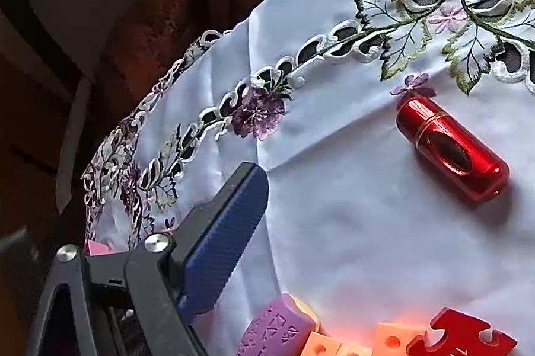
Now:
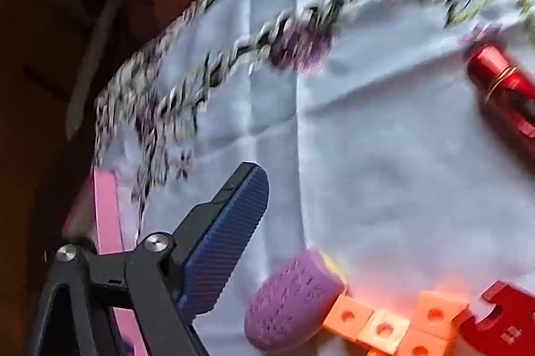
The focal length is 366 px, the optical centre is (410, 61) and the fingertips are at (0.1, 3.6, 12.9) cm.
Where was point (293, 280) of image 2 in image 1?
[270, 323]
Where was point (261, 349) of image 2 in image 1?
out of view
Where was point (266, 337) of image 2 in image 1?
out of view
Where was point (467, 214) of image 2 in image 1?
[415, 251]
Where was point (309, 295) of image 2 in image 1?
[285, 335]
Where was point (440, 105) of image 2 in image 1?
[381, 154]
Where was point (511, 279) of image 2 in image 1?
[456, 305]
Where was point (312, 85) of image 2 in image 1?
[271, 147]
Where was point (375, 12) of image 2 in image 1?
[319, 74]
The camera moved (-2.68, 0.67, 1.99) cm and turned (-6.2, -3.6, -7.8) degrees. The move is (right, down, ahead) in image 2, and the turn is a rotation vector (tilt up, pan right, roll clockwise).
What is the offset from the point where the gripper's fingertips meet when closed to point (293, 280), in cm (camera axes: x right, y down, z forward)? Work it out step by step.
In image 1: (270, 323)
Lens distortion: too large to triangulate
Depth ≈ 15.4 cm
Right of the camera ≈ -5.9 cm
Down from the camera ≈ 11.1 cm
Offset = (right, down, depth) - fingertips = (-5.9, 11.1, 15.4) - (0.1, 3.6, 12.9) = (-6.0, 7.5, 2.5) cm
Is that point where the fingertips would close? no
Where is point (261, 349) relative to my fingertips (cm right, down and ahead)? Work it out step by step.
In image 1: out of view, so can't triangulate
Depth ≈ 14.1 cm
Right of the camera ≈ -8.2 cm
Down from the camera ≈ 15.9 cm
Offset = (right, down, depth) - fingertips = (-8.2, 15.9, 14.1) - (0.1, 3.6, 12.9) = (-8.3, 12.3, 1.2) cm
Is that point where the fingertips would close? no
